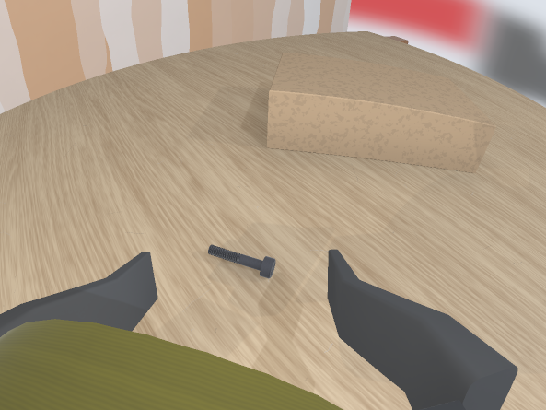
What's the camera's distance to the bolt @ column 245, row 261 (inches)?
approximately 6.4 in
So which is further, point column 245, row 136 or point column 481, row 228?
point column 245, row 136
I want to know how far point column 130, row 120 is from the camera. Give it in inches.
approximately 11.5 in
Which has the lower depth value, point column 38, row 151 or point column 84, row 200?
point column 84, row 200
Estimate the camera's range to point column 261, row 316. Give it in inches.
approximately 5.8 in
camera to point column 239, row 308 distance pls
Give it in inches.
approximately 5.9 in
